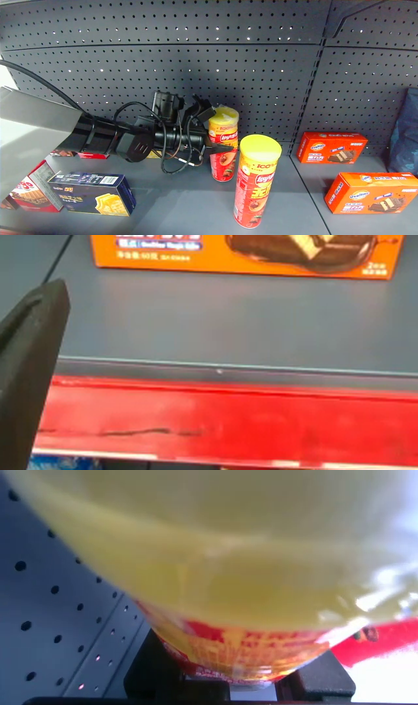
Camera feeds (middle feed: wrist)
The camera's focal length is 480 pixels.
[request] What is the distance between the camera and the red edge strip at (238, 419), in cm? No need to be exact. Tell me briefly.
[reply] The estimated depth of the red edge strip at (238, 419) from the camera is 22cm.
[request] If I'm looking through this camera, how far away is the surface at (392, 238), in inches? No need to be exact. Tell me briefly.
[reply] Relative to the camera, the surface at (392, 238) sits at a depth of 10in.
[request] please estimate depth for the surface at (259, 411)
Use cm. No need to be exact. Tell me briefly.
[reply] The surface at (259, 411) lies at roughly 22cm from the camera.
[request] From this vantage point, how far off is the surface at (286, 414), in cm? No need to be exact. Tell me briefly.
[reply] The surface at (286, 414) appears at a camera distance of 22cm.
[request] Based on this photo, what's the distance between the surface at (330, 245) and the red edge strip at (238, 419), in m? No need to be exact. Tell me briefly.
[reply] From the surface at (330, 245) to the red edge strip at (238, 419) it is 0.10m.
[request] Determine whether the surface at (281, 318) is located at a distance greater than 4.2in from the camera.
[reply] yes
